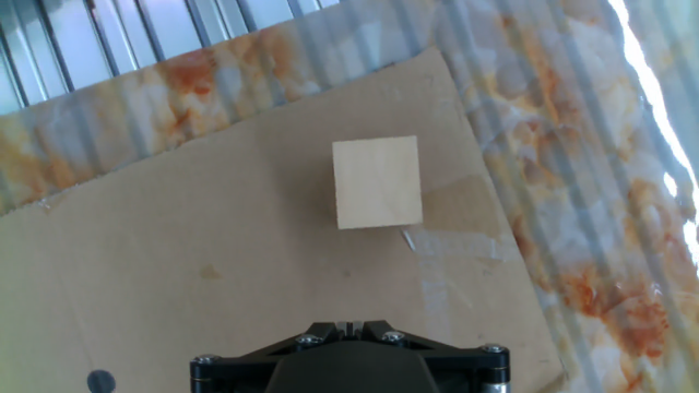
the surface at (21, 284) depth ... 40.1 centimeters
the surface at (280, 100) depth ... 41.0 centimeters
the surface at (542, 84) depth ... 40.8 centimeters
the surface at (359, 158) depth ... 34.0 centimeters
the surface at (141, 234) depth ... 40.2 centimeters
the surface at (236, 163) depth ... 40.4 centimeters
